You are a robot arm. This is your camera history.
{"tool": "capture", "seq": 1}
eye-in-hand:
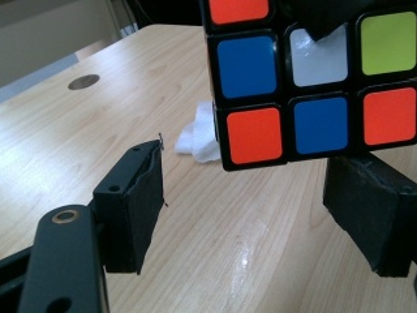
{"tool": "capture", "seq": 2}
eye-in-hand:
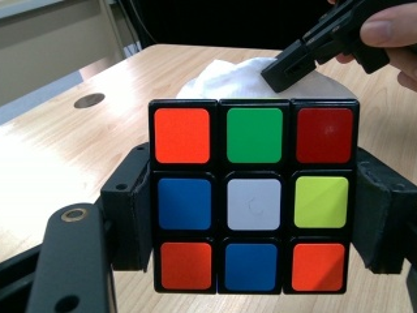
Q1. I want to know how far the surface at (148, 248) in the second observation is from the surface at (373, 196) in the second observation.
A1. About 6.2 cm.

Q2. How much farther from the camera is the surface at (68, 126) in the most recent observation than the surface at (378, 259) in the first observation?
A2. 32.2 cm.

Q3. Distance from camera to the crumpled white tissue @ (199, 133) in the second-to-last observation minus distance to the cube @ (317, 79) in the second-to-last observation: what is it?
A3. About 20.2 cm.

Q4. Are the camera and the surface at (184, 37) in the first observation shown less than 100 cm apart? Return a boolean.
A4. True

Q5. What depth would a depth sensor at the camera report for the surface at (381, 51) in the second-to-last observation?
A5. About 6.9 cm.

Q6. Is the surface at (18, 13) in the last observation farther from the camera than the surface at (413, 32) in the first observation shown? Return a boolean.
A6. True

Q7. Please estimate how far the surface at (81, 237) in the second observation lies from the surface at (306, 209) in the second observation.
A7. About 5.9 cm.

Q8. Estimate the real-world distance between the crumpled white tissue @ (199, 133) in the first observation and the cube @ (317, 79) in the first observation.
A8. About 20.5 cm.

